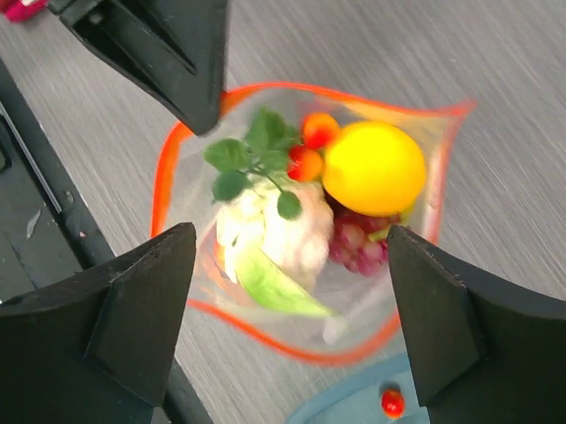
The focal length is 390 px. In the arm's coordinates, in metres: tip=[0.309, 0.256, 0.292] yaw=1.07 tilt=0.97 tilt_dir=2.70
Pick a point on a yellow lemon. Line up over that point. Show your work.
Yellow lemon: pixel (376, 173)
Where the gripper would land: (307, 228)
Offset right in the image ≈ 0.046 m
Offset up in the image ≈ 0.037 m
Image right, in the arm's axes = (cos(yaw), sin(yaw)) = (cos(1.07), sin(1.07)) = (0.480, 0.877)
Image up, in the arm's axes = (-sin(yaw), cos(yaw)) = (-0.877, 0.480)
Move = offset right × image right + offset up × image up = 0.046 × (0.480, 0.877) + 0.037 × (-0.877, 0.480) = (-0.010, 0.058) m
Goal = tip + move = (0.309, 0.256) + (-0.010, 0.058) = (0.299, 0.314) m
Distance to move = √((-0.010)² + 0.058²) = 0.059 m
Already lined up (within 0.02 m)? 0.059 ≥ 0.02, so no
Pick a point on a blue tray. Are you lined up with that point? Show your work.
Blue tray: pixel (351, 401)
Where the gripper would land: (307, 228)
Offset right in the image ≈ 0.039 m
Offset up in the image ≈ -0.186 m
Image right, in the arm's axes = (cos(yaw), sin(yaw)) = (cos(1.07), sin(1.07)) = (0.480, 0.877)
Image up, in the arm's axes = (-sin(yaw), cos(yaw)) = (-0.877, 0.480)
Move = offset right × image right + offset up × image up = 0.039 × (0.480, 0.877) + (-0.186) × (-0.877, 0.480) = (0.182, -0.055) m
Goal = tip + move = (0.309, 0.256) + (0.182, -0.055) = (0.491, 0.201) m
Distance to move = √(0.182² + (-0.055)²) = 0.190 m
Lined up (within 0.02 m)? 0.190 ≥ 0.02, so no
